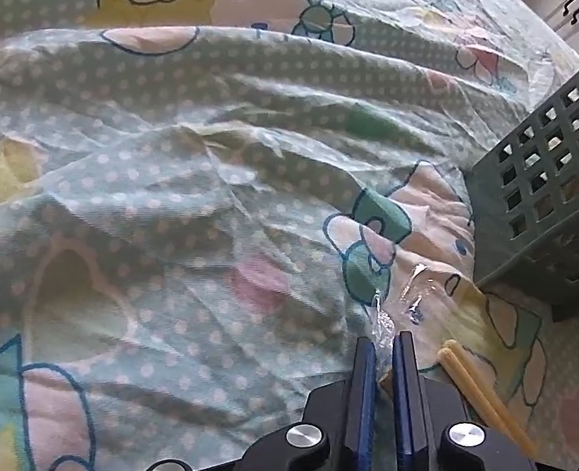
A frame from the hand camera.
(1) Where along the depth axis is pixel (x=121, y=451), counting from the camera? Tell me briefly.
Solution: 84 mm.
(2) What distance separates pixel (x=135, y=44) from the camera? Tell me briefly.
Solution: 133 mm, roughly.
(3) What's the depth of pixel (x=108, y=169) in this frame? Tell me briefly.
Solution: Approximately 111 mm.
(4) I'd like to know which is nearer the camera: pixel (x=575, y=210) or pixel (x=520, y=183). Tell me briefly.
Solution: Pixel (x=575, y=210), by the look of it.
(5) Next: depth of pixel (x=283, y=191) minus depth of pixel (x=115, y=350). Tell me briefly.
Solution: Something like 42 mm.
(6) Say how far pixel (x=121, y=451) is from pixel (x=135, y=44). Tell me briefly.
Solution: 122 mm or so.
